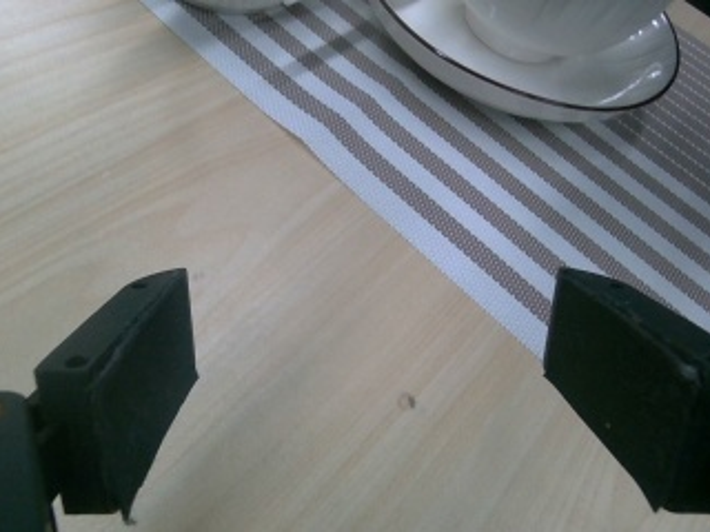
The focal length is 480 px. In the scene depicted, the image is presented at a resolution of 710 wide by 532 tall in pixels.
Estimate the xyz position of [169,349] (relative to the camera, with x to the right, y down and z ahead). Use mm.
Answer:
(-32, 15, 82)

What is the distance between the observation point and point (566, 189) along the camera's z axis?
24.0cm

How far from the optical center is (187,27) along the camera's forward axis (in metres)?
0.224

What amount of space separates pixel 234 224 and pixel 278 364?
5.7 centimetres

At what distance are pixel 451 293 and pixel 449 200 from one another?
0.151 feet

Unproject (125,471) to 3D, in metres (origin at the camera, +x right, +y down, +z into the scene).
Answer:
(-0.033, 0.030, 0.067)

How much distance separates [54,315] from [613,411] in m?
0.154

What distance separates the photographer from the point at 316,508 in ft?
0.472

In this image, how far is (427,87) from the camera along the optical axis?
249 mm

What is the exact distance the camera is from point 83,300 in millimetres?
153

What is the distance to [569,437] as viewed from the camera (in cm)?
17.8

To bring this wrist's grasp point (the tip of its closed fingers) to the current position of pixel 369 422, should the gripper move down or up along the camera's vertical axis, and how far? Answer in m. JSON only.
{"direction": "down", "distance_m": 0.044}

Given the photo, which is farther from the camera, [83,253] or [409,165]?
[409,165]

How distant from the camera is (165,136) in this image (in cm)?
19.2

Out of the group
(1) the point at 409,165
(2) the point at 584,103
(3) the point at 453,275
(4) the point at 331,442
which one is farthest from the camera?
(2) the point at 584,103

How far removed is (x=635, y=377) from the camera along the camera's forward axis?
0.246 ft

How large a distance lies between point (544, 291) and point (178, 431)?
0.152 meters

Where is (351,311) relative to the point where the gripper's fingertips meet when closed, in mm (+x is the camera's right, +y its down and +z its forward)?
(-4, 9, 64)

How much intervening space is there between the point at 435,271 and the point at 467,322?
24 mm

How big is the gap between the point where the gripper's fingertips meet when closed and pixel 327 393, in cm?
6.0

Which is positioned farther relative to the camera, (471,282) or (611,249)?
(611,249)

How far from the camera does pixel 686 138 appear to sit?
289 millimetres

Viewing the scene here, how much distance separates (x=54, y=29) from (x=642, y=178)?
0.963 ft

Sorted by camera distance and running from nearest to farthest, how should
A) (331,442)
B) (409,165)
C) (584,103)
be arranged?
(331,442)
(409,165)
(584,103)

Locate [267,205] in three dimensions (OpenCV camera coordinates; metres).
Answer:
(-0.035, -0.024, 0.190)

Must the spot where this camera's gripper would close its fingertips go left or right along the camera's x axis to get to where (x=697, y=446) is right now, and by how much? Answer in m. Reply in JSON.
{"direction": "right", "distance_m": 0.044}

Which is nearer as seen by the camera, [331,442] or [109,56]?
[331,442]
